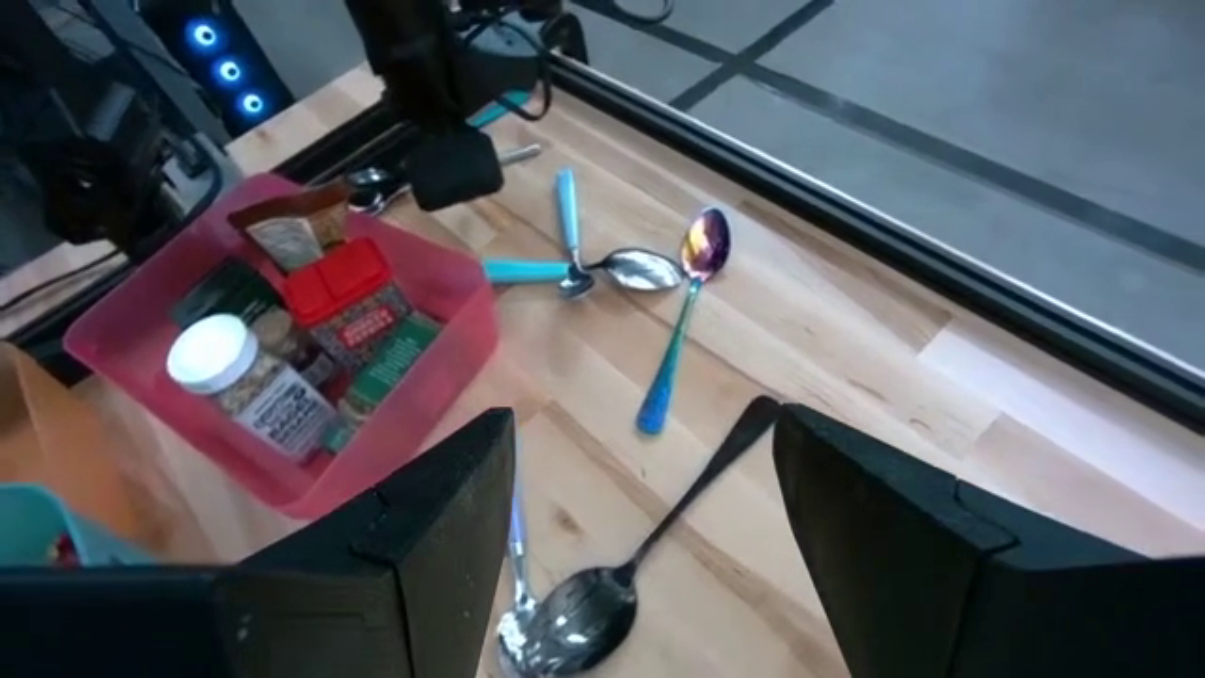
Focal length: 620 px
I'm trying to figure out if the red box or the dark-handled spoon is closer to the camera. Which?
Of the red box and the dark-handled spoon, the lower depth value goes to the dark-handled spoon.
Report the longest visible dimension of the white-lidded jar.
The real-world length of the white-lidded jar comes to approximately 10.5 cm.
Straight-line distance, the white-lidded jar located at (213, 353) to the red box located at (336, 289)?
The vector from the white-lidded jar to the red box has a length of 7.7 cm.
Estimate the white-lidded jar's real width, not how big it looks in the image.
The physical width of the white-lidded jar comes out to 4.0 cm.
The white-lidded jar — depth?
From the viewpoint of this photo, the white-lidded jar is 32.7 cm away.
